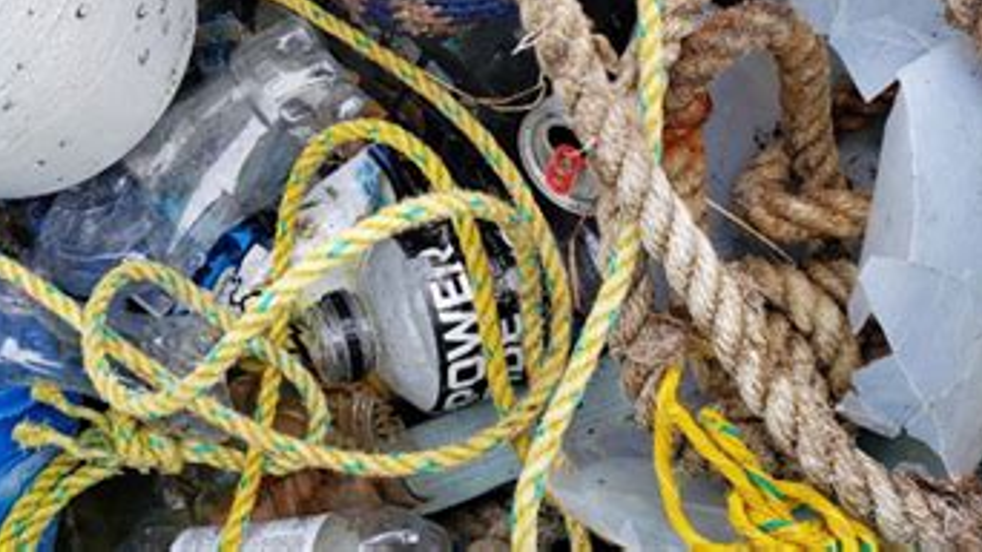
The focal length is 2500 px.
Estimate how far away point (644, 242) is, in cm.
91.1
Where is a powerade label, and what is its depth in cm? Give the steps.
Pixel: (463, 309)
Opposite edges: (446, 225), (478, 398)
Apparent size = √((478 - 446)² + (398 - 225)²) = 176 px
Actual size ≈ 7.4 cm
Depth = focal length · actual size / apparent size = 2500 · 7.4 / 176 = 105.1 cm
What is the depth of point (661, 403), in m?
0.927
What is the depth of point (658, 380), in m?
0.940
